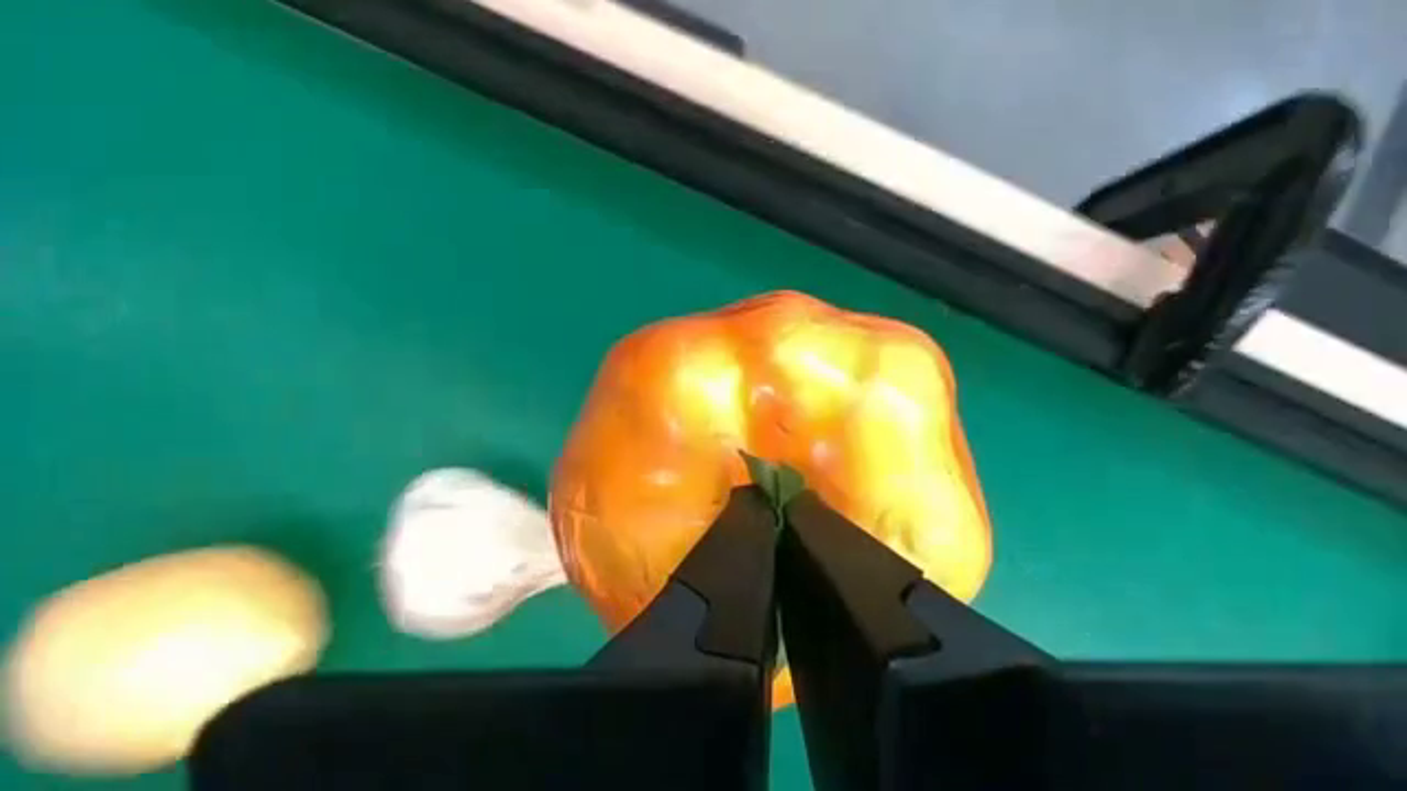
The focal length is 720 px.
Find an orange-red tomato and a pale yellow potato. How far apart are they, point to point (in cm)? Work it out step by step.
Orange-red tomato: pixel (794, 381), depth ≈ 11.5 cm
Pale yellow potato: pixel (159, 638), depth ≈ 17.7 cm
Offset in the image plane ≈ 16.4 cm
Depth offset = 17.7 - 11.5 = 6.2 cm
Distance = √(offset in the image plane² + depth offset²) = √(16.4² + 6.2²) = 17.5 cm
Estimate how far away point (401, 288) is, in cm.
22.7
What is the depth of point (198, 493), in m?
0.227
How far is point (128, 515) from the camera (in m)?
0.227
